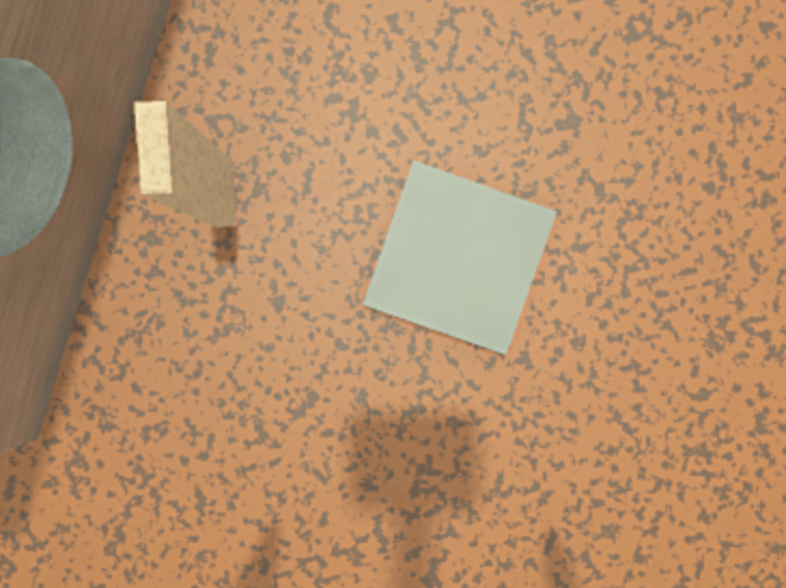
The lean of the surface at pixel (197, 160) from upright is 0 degrees.
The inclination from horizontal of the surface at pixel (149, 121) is 1 degree.
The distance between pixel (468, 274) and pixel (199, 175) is 10cm.
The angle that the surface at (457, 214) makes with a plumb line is 90 degrees.
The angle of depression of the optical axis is 89 degrees.
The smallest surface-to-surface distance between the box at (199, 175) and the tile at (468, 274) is 5cm.
